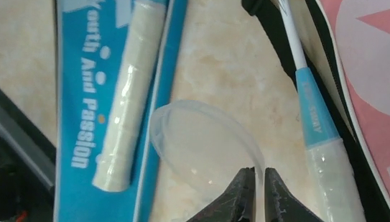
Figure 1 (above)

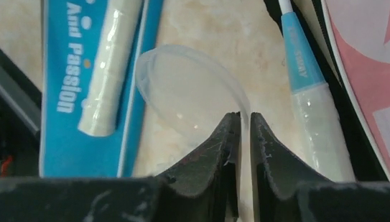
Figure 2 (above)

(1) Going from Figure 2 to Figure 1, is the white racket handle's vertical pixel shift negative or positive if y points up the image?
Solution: negative
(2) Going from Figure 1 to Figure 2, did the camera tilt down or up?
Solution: down
